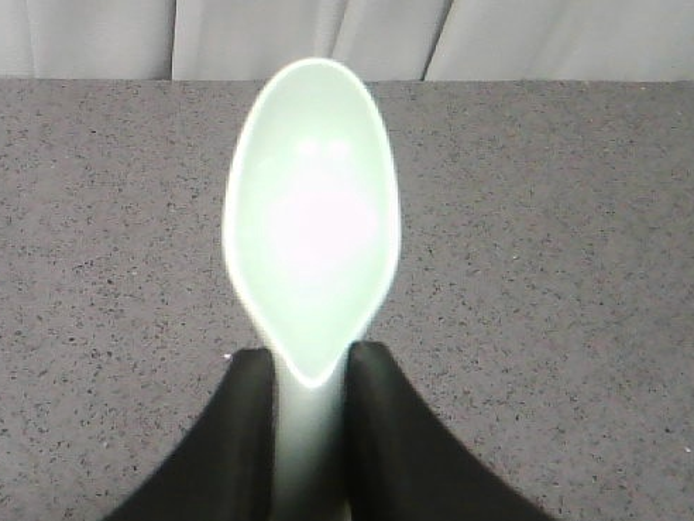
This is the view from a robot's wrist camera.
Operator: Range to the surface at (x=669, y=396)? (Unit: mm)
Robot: 486mm.
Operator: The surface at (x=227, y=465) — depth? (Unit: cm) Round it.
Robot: 8cm.
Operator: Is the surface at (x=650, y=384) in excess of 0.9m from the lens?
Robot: No.
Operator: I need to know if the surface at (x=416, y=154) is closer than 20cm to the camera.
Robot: No.
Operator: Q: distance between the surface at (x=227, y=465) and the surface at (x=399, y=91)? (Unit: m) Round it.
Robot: 0.57m.
